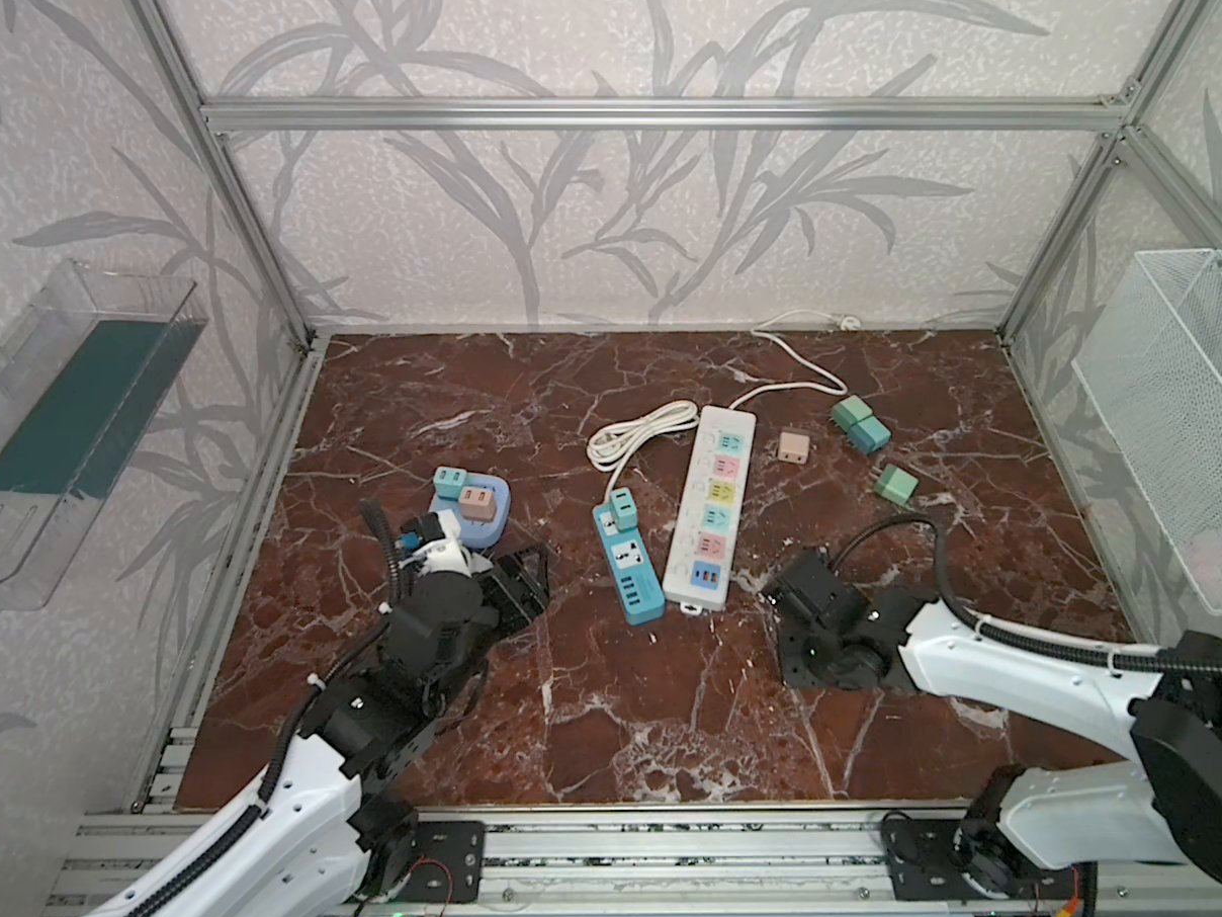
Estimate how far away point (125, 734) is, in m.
0.853
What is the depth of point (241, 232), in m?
1.086
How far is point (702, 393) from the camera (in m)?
1.167
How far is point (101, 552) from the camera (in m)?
0.815
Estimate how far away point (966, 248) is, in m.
1.177
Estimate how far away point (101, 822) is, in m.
0.804
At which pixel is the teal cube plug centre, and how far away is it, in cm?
(449, 482), 97.2 cm
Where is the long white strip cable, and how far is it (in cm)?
(755, 333), 123.1 cm
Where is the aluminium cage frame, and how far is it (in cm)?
(212, 116), 96.4 cm
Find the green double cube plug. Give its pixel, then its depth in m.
(862, 426), 1.090 m
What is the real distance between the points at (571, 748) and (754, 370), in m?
0.629
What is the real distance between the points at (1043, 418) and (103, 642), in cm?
132.0
